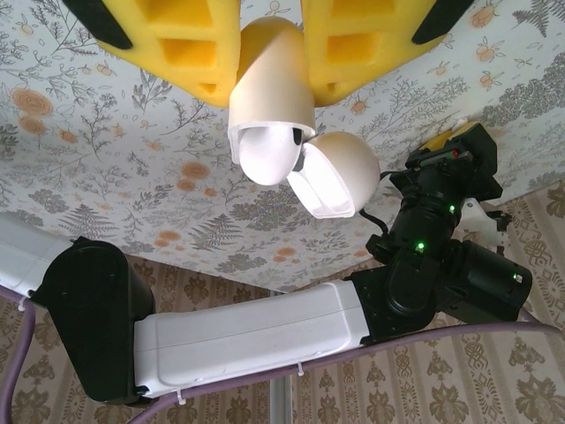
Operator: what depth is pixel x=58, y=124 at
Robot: 41.4 cm.
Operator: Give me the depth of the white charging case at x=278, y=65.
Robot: 7.6 cm.
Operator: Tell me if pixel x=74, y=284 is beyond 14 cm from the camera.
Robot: Yep.
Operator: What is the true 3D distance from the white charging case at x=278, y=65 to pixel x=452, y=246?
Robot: 31.1 cm.
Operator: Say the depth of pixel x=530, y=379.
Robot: 50.8 cm.
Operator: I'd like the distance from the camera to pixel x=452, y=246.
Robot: 32.9 cm.
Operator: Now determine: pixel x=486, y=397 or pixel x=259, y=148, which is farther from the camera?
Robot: Pixel x=486, y=397.
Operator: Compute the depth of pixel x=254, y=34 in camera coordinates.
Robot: 7.8 cm.
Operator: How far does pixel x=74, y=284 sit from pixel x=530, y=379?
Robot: 61.7 cm.
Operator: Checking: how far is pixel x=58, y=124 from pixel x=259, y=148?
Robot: 43.2 cm.
